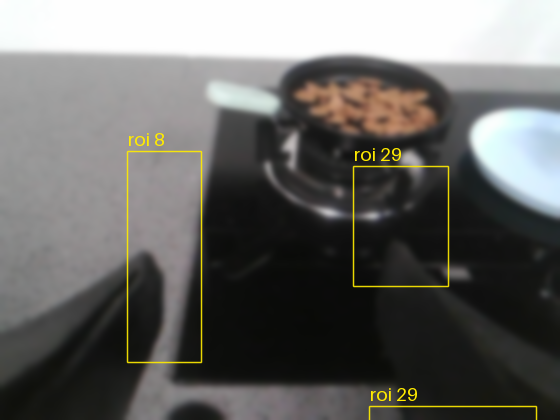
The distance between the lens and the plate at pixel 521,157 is 47.3 cm.
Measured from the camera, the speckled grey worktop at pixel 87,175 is 44.9 cm away.
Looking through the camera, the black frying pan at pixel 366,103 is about 43.5 cm away.
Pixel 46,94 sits 57.3 cm from the camera.
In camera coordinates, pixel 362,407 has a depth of 27.9 cm.
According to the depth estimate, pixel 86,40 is 65.7 cm from the camera.
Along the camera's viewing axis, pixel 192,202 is 42.2 cm out.
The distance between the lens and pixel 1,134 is 50.1 cm.
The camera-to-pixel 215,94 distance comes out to 33.5 cm.
